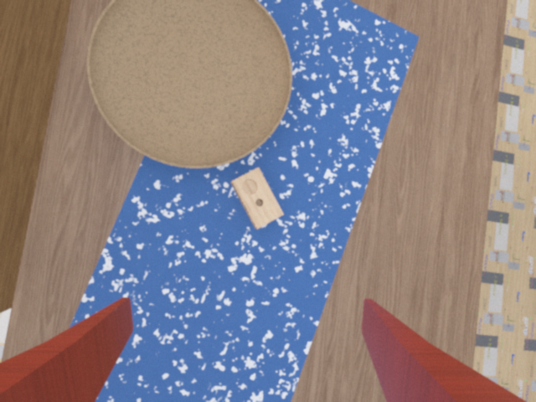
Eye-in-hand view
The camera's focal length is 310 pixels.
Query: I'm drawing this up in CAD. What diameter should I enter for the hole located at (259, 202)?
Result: 1.0 cm
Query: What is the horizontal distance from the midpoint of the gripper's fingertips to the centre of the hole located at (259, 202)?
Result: 7.3 cm
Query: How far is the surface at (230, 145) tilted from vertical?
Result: 63°
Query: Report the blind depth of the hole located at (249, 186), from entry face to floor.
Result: 0.6 cm
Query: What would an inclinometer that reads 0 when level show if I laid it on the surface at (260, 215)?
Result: 0°
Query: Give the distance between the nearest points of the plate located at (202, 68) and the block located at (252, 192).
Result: 2.0 cm
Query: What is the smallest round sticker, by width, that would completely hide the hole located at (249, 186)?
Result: 2.0 cm
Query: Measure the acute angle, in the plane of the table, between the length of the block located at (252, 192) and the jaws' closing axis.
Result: 61°
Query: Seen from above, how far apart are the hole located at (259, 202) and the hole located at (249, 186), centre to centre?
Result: 2.3 cm
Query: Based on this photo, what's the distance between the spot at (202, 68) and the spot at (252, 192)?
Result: 17.8 cm
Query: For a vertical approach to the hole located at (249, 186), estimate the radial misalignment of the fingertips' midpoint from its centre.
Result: 8.5 cm
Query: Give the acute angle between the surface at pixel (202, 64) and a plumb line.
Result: 90°
